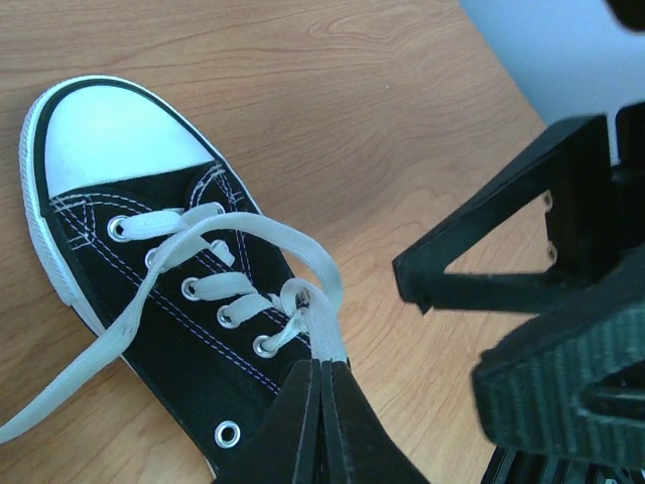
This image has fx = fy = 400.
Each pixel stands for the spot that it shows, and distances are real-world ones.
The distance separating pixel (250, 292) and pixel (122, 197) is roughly 58 millimetres.
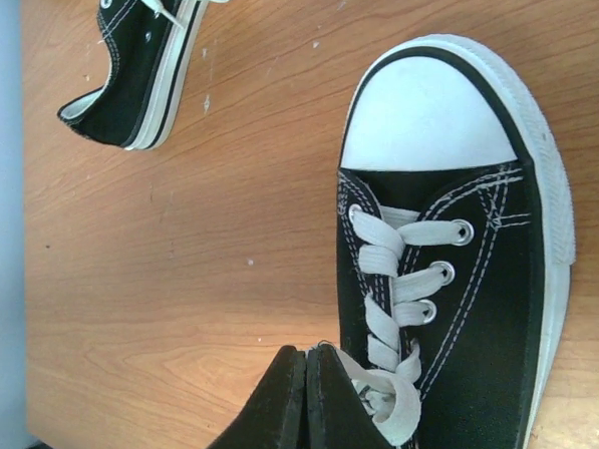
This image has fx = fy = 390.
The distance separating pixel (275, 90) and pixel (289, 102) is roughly 16 millimetres.
